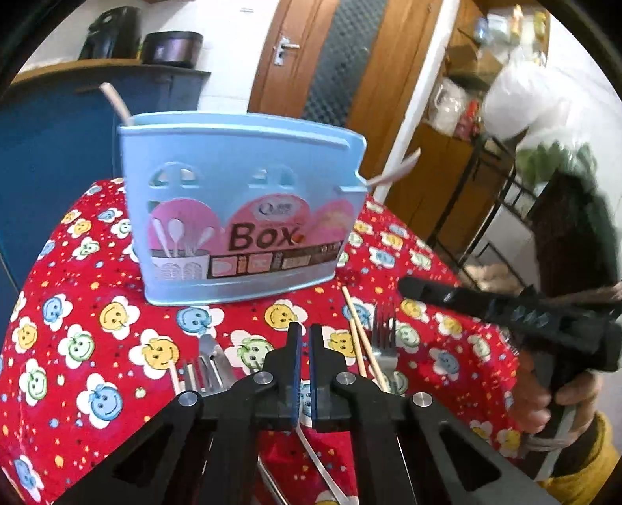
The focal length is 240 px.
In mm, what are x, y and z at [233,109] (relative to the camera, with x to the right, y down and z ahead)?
(-433, -816, 1159)

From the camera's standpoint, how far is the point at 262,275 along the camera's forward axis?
0.652 ft

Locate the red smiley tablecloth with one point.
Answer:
(95,332)

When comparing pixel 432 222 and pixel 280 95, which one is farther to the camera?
pixel 280 95

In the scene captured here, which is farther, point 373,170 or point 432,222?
point 373,170

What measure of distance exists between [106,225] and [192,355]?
0.21 meters

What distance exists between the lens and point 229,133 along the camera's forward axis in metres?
0.12

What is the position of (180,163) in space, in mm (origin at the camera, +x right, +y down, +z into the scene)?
(-72, -51, 115)

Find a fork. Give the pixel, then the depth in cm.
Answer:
(383, 344), 20.3 cm

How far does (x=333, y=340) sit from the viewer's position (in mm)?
194

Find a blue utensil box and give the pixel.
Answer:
[241, 218]

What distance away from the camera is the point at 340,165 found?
16.3 cm

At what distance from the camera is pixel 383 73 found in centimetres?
106.0

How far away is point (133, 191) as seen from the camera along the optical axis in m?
0.11

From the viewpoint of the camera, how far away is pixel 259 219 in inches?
6.22

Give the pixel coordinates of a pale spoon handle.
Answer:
(115,101)

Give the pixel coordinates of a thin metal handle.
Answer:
(316, 462)

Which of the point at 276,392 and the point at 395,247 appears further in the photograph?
the point at 395,247

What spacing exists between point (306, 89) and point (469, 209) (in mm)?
1010

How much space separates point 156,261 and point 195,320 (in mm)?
57

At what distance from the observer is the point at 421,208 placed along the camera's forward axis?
3.425 ft
